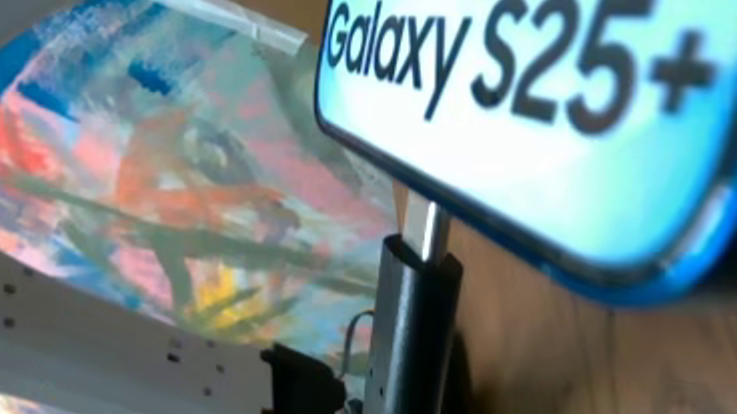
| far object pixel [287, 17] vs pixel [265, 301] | pixel [265, 301] |
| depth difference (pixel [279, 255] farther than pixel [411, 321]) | 42.6 inches |
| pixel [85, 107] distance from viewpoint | 36.0 inches |
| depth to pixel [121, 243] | 43.8 inches |
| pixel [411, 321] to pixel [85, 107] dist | 37.1 inches |
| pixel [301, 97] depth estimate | 36.1 inches |
